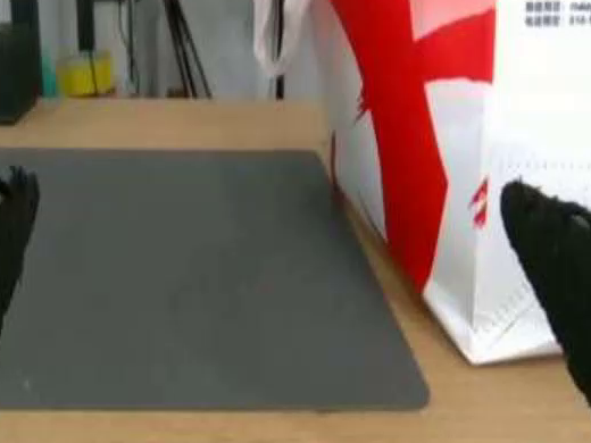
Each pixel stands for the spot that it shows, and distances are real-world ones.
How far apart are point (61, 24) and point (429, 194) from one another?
1176 mm

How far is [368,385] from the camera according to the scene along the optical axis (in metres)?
0.339

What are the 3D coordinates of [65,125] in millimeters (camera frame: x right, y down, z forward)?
(-319, -99, 724)

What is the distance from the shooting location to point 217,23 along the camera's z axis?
3.020 meters

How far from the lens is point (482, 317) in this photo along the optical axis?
1.155ft

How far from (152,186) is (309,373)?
28.3cm

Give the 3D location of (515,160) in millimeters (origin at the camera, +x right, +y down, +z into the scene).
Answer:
(125, -27, 336)

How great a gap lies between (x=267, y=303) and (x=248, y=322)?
2.5 cm

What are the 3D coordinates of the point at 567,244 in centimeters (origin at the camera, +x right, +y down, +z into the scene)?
(4.9, 0.3, 10.9)

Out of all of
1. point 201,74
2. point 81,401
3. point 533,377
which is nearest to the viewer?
point 81,401

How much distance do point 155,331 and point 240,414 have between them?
86 mm

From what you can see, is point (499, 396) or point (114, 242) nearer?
point (499, 396)

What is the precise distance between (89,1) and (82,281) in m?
1.229

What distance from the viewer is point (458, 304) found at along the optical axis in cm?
35.7

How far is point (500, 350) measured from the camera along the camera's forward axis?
35.8 centimetres

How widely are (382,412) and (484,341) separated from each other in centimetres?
7.8

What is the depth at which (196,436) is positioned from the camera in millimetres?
294

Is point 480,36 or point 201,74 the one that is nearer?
point 480,36

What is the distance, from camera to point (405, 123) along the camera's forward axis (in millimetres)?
362

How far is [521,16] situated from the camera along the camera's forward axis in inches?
12.71

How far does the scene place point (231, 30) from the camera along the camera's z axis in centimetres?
304.1

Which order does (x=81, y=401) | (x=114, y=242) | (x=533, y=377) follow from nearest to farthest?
(x=81, y=401) < (x=533, y=377) < (x=114, y=242)

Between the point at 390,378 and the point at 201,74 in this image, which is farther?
the point at 201,74
